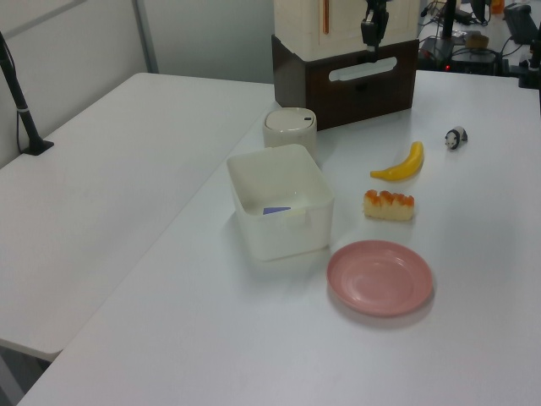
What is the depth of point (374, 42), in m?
1.07
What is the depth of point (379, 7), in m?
1.05
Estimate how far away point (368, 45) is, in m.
1.09
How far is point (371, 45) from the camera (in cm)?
108.9
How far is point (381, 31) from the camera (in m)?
1.09
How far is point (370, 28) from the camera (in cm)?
103.5
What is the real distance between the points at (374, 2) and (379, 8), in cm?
2.4
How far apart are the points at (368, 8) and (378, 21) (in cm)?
3.9
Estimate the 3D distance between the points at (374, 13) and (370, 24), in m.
0.03
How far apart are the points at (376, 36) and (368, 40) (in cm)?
1.8
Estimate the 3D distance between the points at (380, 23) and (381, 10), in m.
0.03
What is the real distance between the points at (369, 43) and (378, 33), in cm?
2.7
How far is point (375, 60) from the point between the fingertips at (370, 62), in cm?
1.4
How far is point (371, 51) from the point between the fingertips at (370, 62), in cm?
2.9
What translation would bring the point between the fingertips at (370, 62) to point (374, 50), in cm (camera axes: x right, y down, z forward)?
0.5, -1.9, -2.2
